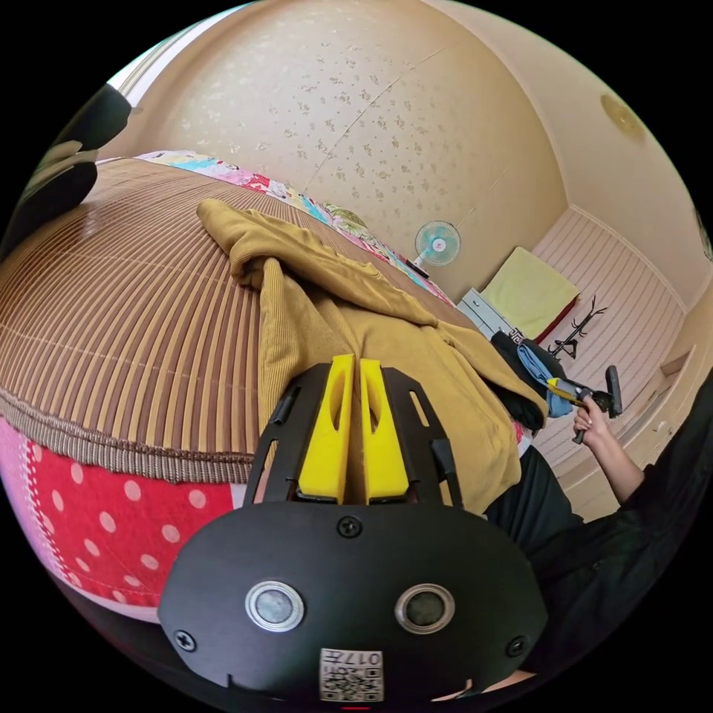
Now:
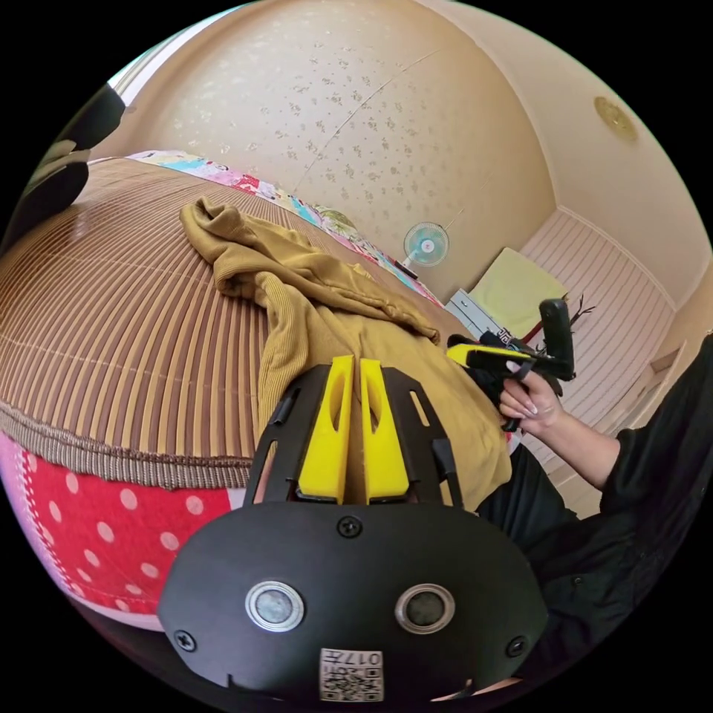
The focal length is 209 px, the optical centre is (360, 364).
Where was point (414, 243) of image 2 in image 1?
[425, 241]
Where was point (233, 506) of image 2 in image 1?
[235, 504]
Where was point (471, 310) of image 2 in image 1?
[483, 310]
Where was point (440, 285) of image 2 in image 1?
[452, 284]
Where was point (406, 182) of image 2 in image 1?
[417, 180]
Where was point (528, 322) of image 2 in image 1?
[540, 323]
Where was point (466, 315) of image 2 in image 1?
[478, 315]
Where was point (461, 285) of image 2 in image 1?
[473, 284]
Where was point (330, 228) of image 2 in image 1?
[341, 227]
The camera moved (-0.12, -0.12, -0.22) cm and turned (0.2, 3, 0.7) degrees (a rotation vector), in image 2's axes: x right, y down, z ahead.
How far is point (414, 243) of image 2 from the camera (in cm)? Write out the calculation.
In image 1: (425, 241)
Lens distortion: too large to triangulate
Depth by eye ≈ 171.3 cm
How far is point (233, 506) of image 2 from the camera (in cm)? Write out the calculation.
In image 1: (235, 504)
Lens distortion: too large to triangulate
Depth by eye ≈ 7.8 cm
